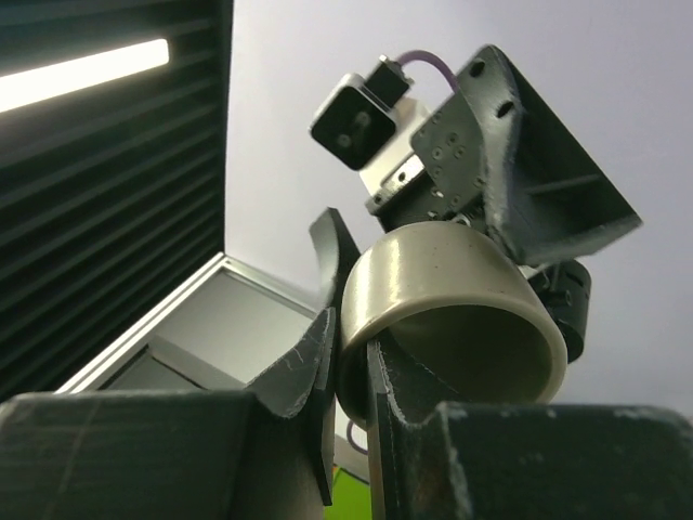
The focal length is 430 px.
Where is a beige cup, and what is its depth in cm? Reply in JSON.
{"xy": [434, 282], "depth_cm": 10.9}
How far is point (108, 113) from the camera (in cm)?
185.8
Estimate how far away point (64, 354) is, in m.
2.293
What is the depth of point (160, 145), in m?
2.282
